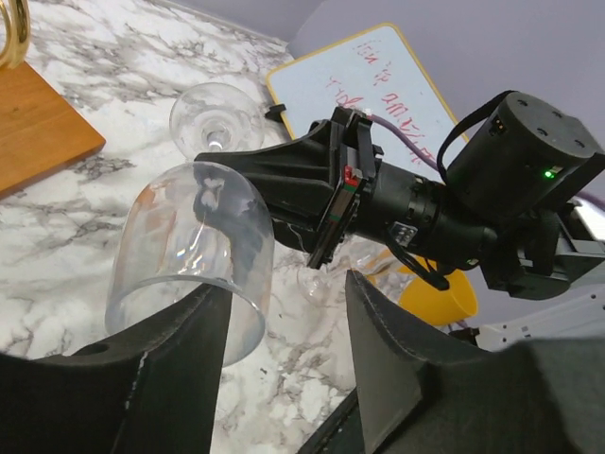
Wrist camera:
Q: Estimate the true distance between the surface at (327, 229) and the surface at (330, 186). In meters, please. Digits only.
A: 0.030
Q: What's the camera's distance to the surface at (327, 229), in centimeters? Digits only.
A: 23.1
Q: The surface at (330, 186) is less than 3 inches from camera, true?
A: no
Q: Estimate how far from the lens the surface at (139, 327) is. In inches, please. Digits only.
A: 3.5
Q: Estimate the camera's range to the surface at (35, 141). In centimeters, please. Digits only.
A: 34.7
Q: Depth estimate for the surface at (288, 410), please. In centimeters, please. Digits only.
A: 42.5
